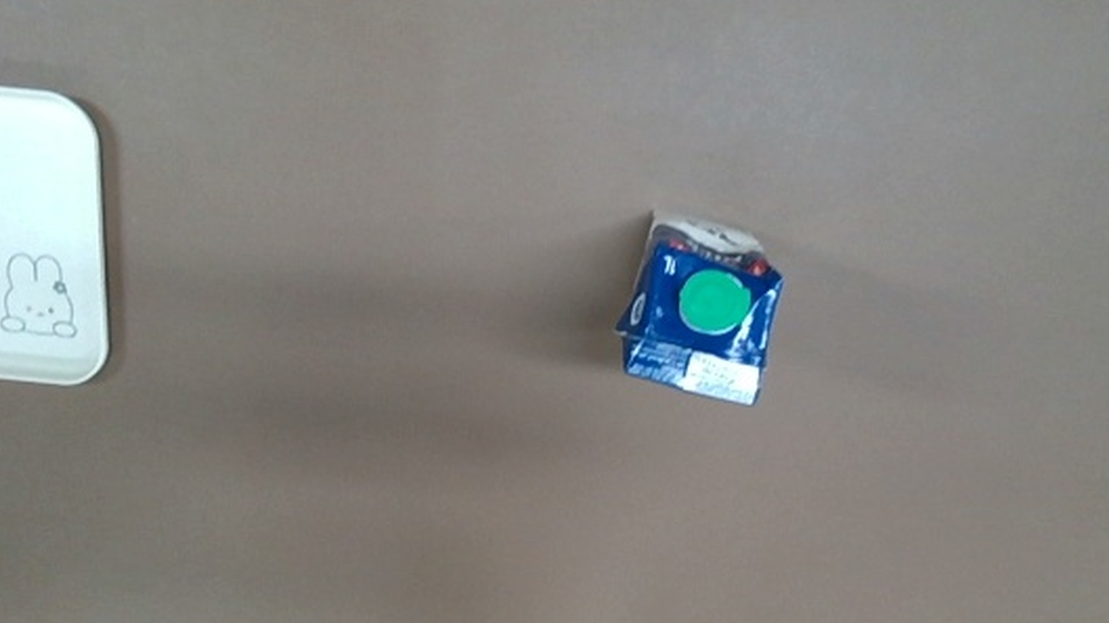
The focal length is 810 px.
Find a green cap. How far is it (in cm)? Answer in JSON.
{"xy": [713, 298], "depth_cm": 41.7}
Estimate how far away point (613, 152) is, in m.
0.593
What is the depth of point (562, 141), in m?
0.592
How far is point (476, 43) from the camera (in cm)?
57.6
